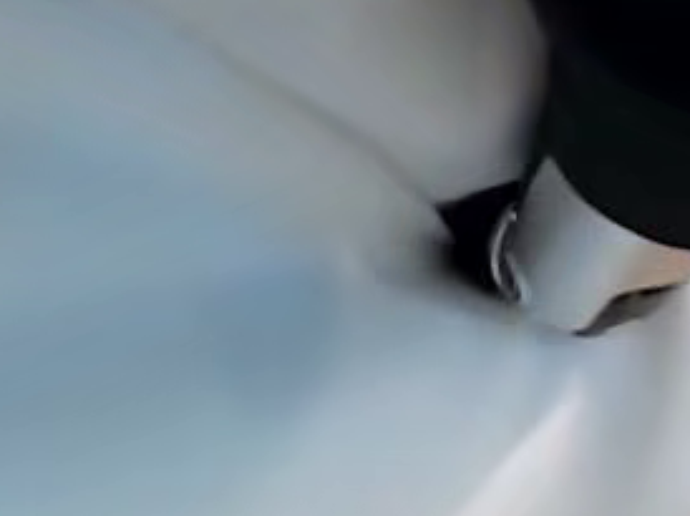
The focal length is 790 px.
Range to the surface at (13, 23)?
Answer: 4.0 inches
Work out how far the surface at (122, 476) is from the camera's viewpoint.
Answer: 4.3 inches
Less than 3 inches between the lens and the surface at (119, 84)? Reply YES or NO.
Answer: NO
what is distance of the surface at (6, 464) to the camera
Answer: 4.1 inches
